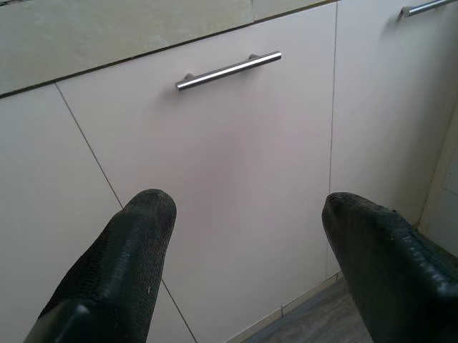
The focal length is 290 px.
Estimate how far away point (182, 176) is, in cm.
43.1
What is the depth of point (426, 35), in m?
0.527
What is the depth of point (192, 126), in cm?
39.7
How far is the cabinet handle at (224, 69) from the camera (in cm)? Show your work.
Real span: about 14.1 cm
Endpoints: (174, 85), (281, 52)
Span in pixels = sqrt((281 - 174)^2 + (85 - 52)^2) = 112 px
Distance from the camera = focal length * real span / span in pixels = 290 * 14.1 / 112 = 36.5 cm
